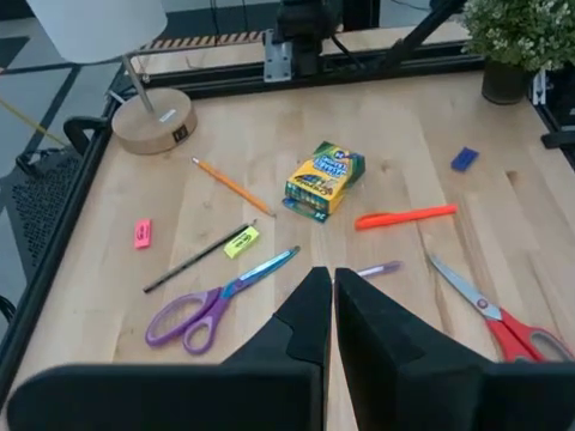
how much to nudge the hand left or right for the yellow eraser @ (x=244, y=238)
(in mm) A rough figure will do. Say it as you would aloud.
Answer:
Left: eighty-one millimetres
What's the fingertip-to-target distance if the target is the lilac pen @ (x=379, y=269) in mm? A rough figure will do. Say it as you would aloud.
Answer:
Three hundred seventy-two millimetres
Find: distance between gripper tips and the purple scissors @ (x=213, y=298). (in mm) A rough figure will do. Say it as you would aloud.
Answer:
Three hundred seventy-nine millimetres
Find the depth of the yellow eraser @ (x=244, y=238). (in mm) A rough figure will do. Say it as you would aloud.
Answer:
Five hundred sixteen millimetres
